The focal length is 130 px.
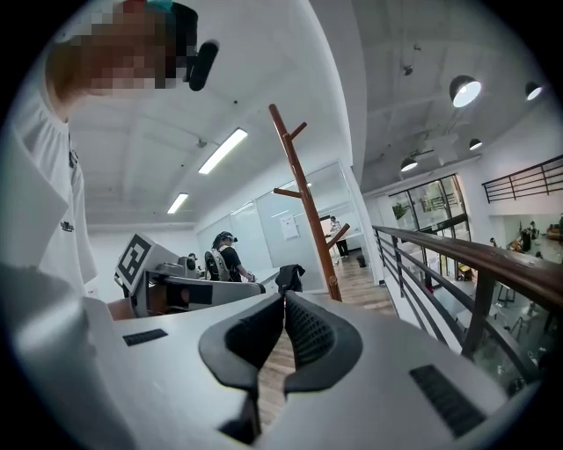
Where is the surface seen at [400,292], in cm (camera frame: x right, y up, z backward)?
(148.3, -83.7, -127.0)

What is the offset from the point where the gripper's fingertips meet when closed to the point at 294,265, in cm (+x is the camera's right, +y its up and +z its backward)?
(16.0, -55.9, -191.9)

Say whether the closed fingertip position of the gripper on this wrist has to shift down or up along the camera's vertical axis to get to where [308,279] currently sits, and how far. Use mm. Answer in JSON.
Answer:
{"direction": "down", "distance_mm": 1044}

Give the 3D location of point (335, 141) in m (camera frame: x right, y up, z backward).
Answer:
(1.036, 1.741, -2.324)

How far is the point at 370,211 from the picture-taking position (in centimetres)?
437.5

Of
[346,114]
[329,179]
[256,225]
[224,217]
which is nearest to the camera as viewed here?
[346,114]

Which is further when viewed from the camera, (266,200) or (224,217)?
(224,217)

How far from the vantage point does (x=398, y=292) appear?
138.1 centimetres

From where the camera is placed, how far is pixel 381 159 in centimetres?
365.5

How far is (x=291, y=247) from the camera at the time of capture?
2838 mm

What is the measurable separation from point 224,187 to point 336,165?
9.971ft

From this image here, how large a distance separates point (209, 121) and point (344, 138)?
7.839ft

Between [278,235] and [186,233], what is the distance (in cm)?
378.7

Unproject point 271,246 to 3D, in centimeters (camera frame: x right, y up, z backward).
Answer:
(-30.6, -46.4, -307.4)

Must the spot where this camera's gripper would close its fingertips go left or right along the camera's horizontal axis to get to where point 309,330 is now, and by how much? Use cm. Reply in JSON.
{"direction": "right", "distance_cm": 2.3}

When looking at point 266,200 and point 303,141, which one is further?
point 266,200

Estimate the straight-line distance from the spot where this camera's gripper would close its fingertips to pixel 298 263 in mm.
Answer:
2771

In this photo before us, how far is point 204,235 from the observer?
4.336 m

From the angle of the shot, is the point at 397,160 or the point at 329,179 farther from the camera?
the point at 397,160

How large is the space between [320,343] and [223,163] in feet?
11.019

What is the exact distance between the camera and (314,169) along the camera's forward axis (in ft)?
8.335

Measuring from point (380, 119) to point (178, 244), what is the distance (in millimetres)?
6983

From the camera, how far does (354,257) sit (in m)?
4.080

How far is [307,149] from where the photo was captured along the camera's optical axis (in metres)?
2.594

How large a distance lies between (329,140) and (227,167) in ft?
7.725

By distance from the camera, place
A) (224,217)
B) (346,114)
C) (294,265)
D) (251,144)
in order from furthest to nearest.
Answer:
(224,217) → (251,144) → (294,265) → (346,114)

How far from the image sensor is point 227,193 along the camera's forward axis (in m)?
3.735
